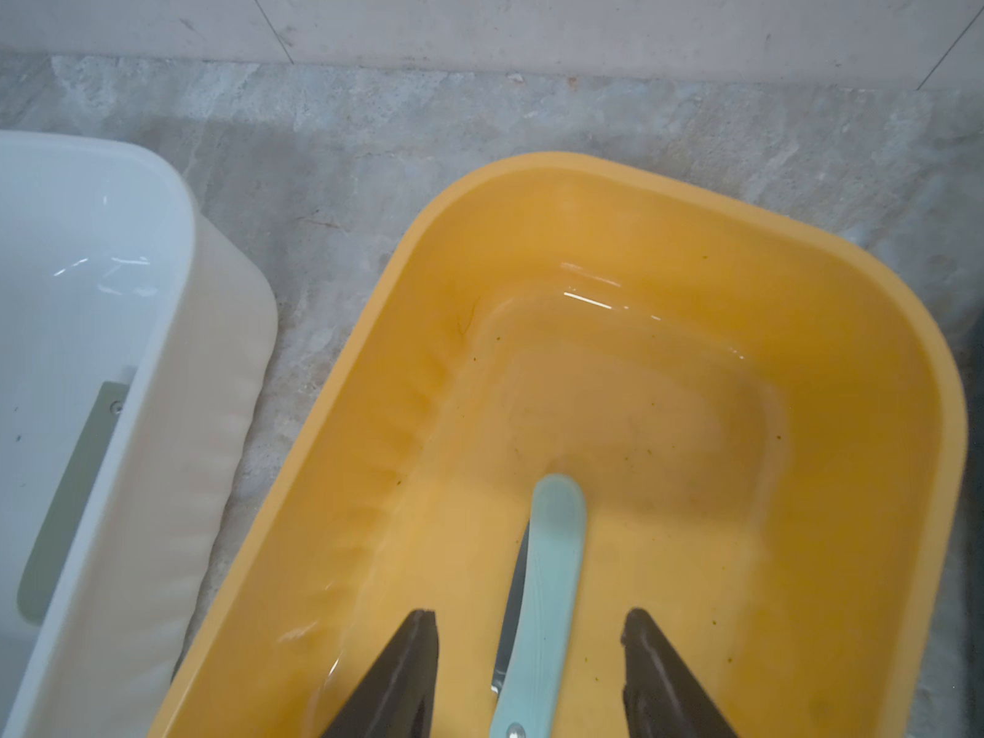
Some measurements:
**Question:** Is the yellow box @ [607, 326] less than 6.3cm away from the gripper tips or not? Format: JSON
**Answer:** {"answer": false}

